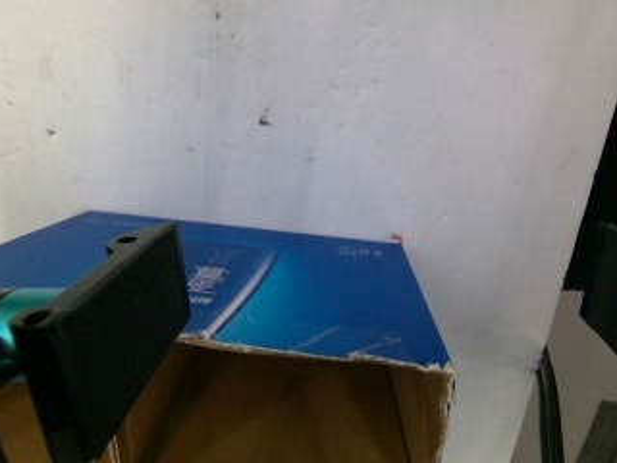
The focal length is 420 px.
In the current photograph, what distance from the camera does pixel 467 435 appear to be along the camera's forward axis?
0.38 metres

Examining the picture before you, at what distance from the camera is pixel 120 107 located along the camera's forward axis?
1.016 ft

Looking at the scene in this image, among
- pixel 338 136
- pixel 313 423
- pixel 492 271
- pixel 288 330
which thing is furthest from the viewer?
pixel 492 271

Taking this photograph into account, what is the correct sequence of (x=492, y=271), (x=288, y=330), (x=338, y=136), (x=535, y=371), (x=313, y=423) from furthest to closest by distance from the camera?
(x=535, y=371)
(x=492, y=271)
(x=338, y=136)
(x=313, y=423)
(x=288, y=330)

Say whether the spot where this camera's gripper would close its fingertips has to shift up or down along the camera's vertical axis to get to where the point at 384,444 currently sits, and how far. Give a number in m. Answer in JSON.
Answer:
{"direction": "down", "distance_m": 0.122}

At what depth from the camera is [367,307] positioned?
216 mm

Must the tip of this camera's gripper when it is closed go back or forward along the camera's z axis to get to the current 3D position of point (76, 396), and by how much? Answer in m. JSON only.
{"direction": "back", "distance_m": 0.047}

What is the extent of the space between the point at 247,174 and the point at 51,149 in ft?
0.47

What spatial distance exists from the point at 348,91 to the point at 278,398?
220 mm

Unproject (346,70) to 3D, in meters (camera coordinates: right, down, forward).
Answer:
(0.027, -0.113, 0.292)

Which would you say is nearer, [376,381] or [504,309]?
[376,381]

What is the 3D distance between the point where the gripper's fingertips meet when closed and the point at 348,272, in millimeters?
148

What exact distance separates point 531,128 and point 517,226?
7.6 centimetres

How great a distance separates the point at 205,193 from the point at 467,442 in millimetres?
325

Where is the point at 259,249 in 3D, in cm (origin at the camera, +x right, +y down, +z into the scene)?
(-3.2, 1.2, 28.3)

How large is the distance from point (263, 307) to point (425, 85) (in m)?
0.20

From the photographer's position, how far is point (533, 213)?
1.025 ft

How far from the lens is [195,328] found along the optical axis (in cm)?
18.2

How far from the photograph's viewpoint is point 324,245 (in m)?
0.30

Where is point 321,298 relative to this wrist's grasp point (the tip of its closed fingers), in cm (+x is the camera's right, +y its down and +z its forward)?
(-1.3, 2.7, 10.9)

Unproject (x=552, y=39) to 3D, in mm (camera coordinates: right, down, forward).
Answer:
(171, -135, 277)

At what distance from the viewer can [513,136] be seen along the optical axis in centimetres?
29.7

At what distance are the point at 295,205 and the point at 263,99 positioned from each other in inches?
3.15

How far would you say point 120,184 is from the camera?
32.6cm

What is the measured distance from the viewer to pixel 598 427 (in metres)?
1.23

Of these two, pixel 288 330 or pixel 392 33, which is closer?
pixel 288 330

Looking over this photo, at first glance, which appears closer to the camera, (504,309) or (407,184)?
(407,184)
